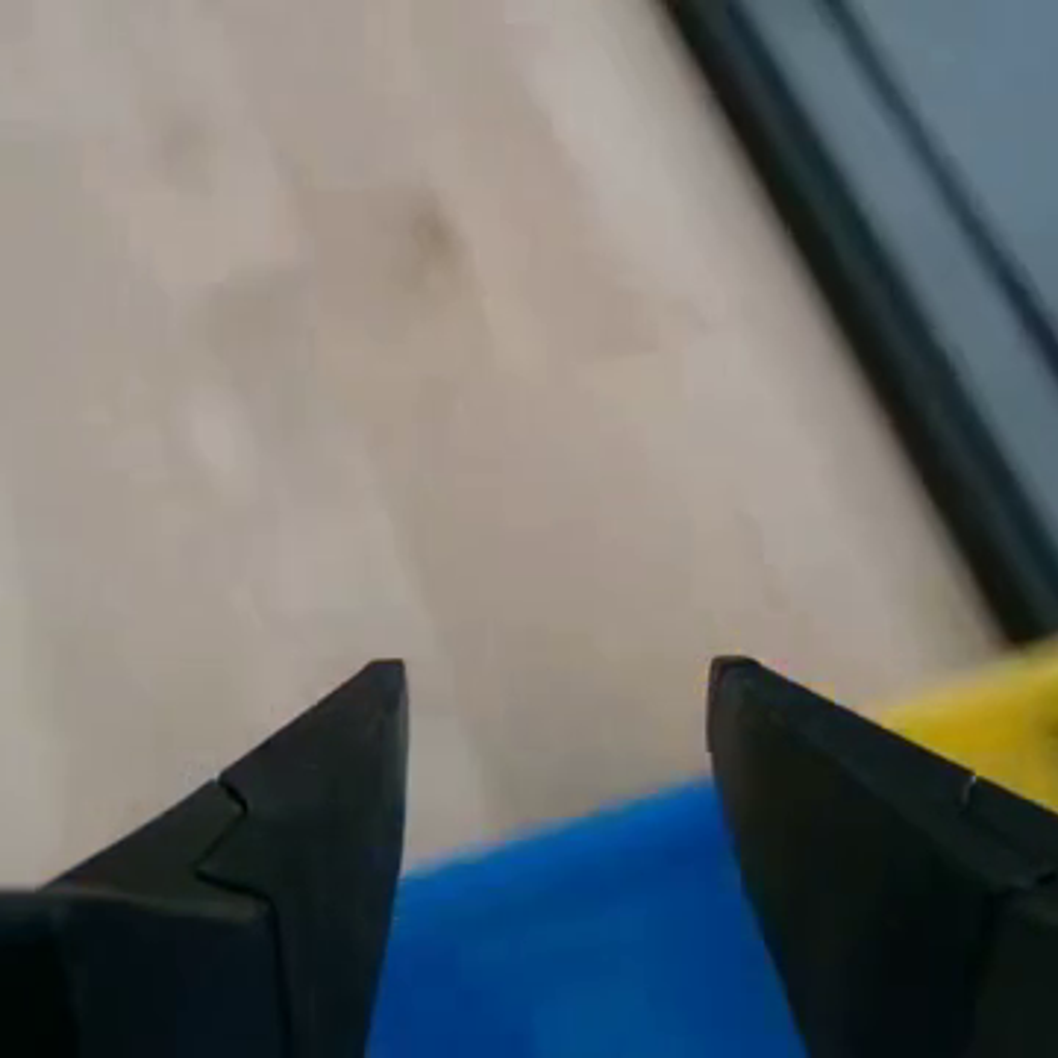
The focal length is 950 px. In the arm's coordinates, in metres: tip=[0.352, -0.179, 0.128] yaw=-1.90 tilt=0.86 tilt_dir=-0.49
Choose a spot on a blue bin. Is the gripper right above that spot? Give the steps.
Blue bin: at (571, 950)
Where the gripper would land: (410, 865)
Gap right in the image ≈ 0.038 m
Gap up in the image ≈ -0.018 m
Image right, in the arm's axes = (cos(yaw), sin(yaw)) = (cos(-1.90), sin(-1.90)) = (-0.323, -0.946)
Image up, in the arm's axes = (-sin(yaw), cos(yaw)) = (0.946, -0.323)
Move = gap right × image right + gap up × image up = 0.038 × (-0.323, -0.946) + (-0.018) × (0.946, -0.323) = (-0.029, -0.030) m
Goal = tip + move = (0.352, -0.179) + (-0.029, -0.030) = (0.323, -0.209) m
Distance to move = √((-0.029)² + (-0.030)²) = 0.042 m
Lined up (within 0.02 m)? 0.042 ≥ 0.02, so no
